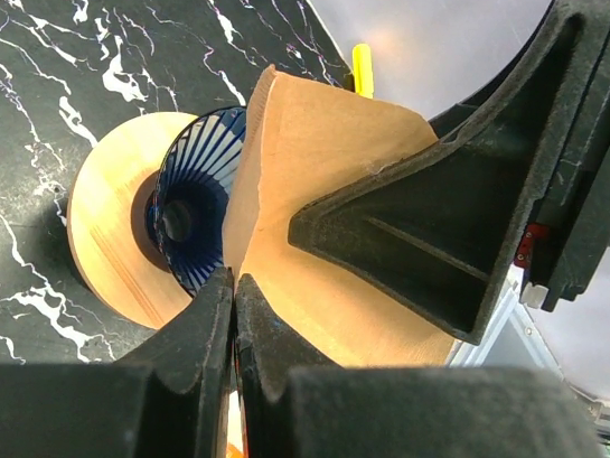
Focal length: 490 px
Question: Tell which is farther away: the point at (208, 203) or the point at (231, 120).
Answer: the point at (208, 203)

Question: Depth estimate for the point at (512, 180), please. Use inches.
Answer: 6.0 inches

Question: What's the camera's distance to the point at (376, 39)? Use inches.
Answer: 21.2 inches

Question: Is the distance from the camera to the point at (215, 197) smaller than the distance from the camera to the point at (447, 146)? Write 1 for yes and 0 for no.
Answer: 0

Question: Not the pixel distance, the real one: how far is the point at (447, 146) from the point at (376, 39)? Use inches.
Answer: 16.8 inches

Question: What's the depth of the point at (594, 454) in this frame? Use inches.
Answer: 1.3 inches

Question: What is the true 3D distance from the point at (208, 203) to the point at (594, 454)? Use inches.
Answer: 9.9 inches

